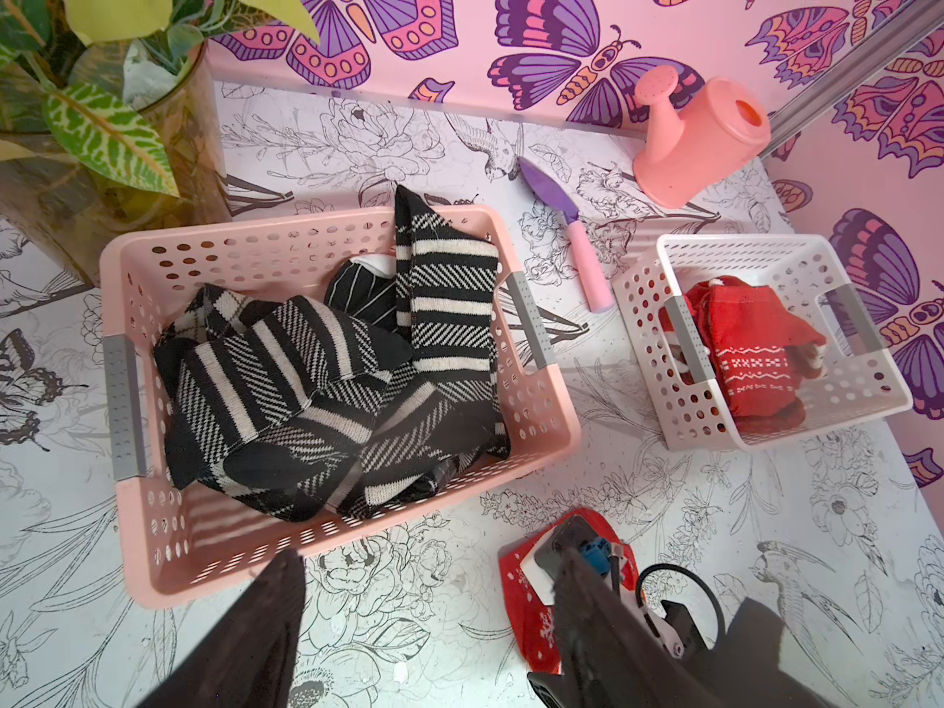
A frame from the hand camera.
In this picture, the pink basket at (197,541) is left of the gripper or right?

Left.

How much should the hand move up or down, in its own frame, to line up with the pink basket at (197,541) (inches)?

6.0 inches down.

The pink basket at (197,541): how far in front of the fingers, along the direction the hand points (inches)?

5.0 inches.

